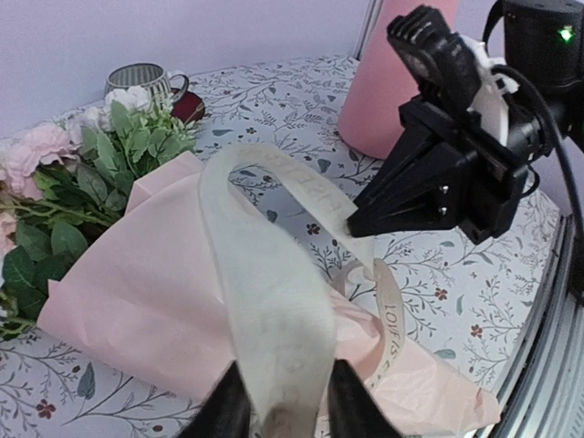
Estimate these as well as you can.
Checking: how far is point <444, 52> from my camera right now?
1: 7.0 inches
2: 11.5 inches
3: 4.3 inches
3
Based on this photo, what's the distance between point <191, 104> and point <31, 191>?
1: 6.9 inches
2: 19.5 inches
3: 11.6 inches
4: 4.1 inches
3
quick check: point <41, 368> or point <33, 220> closer to cam?
1: point <41, 368>
2: point <33, 220>
1
How far is point <444, 52> away from point <374, 368>?
1: 4.1 inches
2: 7.7 inches
2
